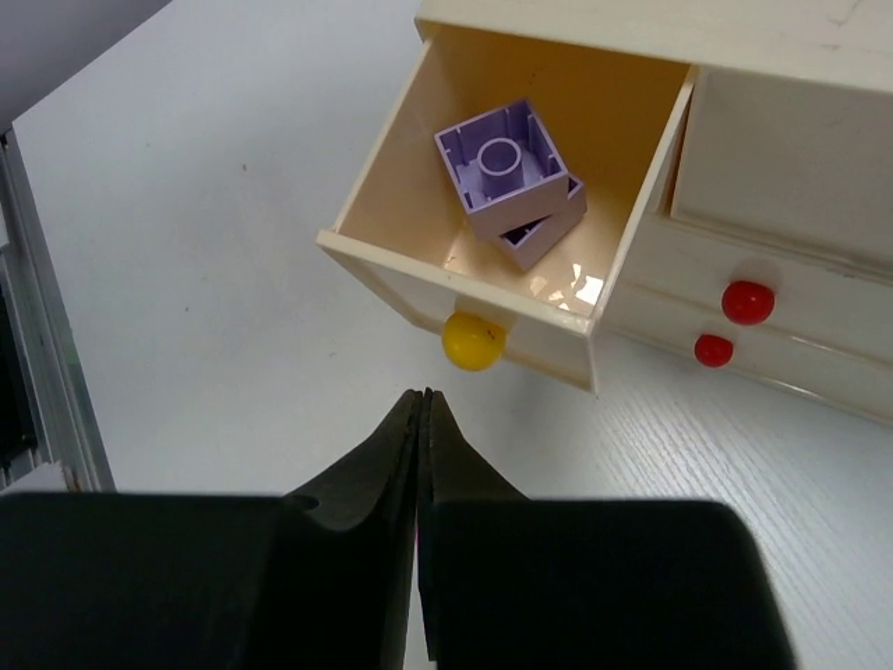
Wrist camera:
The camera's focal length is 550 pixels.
How wide is the pale purple lego at column 507, row 168, for grasping purposes?
a) 0.032 m
b) 0.058 m
a) 0.032 m
Who's farther from the camera here, the red knob at column 748, row 303 or the pale purple lego at column 507, row 168?
a) the pale purple lego
b) the red knob
b) the red knob
i need the depth for the yellow knob at column 472, row 341
a) 0.157 m
b) 0.303 m
a) 0.157 m
